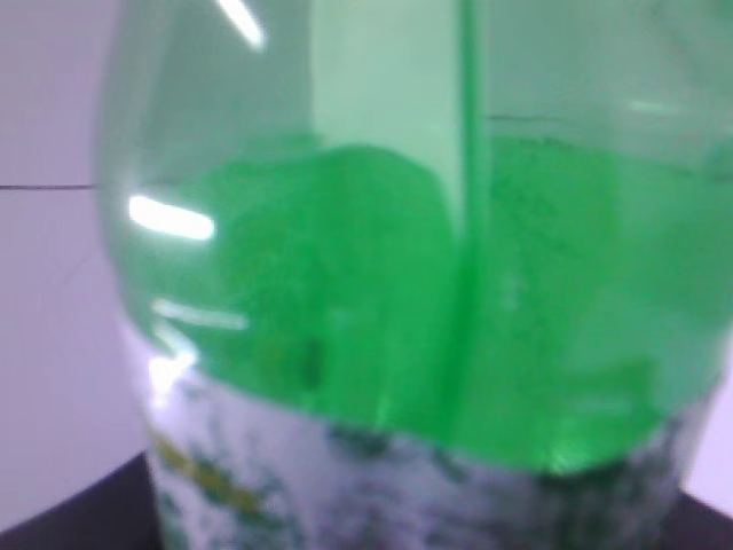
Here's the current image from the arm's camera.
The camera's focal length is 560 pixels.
the surface at (x=65, y=512) or the surface at (x=45, y=119) nearer to camera

the surface at (x=65, y=512)

the surface at (x=133, y=504) or the surface at (x=40, y=57) nearer to camera

the surface at (x=133, y=504)

the surface at (x=131, y=528) or the surface at (x=46, y=89) nearer to camera

the surface at (x=131, y=528)

distance from camera to the surface at (x=64, y=513)?

2.6 inches

Any idea how far the surface at (x=64, y=513) is from the surface at (x=133, y=504)?

0.3 inches

